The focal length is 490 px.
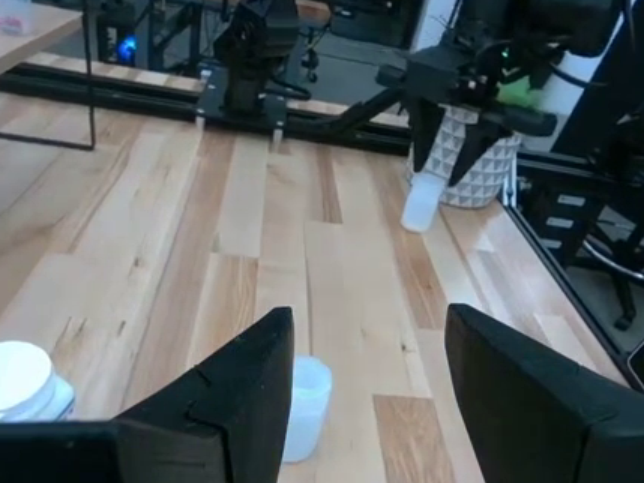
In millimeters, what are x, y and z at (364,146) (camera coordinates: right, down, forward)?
(63, -142, 724)

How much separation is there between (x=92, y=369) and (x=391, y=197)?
0.403 meters

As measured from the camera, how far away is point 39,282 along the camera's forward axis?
1.214ft

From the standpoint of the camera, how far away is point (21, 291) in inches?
14.14

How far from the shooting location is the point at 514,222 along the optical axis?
0.626m

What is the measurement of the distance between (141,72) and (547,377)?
831mm

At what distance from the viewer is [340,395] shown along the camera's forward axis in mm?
340

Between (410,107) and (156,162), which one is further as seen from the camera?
(156,162)

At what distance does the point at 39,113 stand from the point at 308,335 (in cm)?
47.2

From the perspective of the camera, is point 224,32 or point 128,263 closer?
point 128,263

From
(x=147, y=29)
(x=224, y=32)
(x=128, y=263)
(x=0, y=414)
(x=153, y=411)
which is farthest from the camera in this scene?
(x=147, y=29)

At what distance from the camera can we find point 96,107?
657 millimetres

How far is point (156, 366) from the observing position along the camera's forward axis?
0.328 meters

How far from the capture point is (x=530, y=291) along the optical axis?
1.628ft

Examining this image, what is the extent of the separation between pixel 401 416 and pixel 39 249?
1.040 feet

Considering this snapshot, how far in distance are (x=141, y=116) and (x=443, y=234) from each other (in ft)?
1.411

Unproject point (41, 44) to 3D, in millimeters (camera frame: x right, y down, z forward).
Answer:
(-235, -165, 406)

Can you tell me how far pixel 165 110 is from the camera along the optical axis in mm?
672

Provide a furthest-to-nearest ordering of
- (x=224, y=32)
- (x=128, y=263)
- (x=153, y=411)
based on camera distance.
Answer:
(x=224, y=32)
(x=128, y=263)
(x=153, y=411)

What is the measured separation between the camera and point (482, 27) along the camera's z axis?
1.449 feet

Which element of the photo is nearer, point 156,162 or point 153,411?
point 153,411

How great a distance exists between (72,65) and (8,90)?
12.1cm

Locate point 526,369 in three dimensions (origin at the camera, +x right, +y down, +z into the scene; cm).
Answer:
(3.1, 1.9, 7.3)
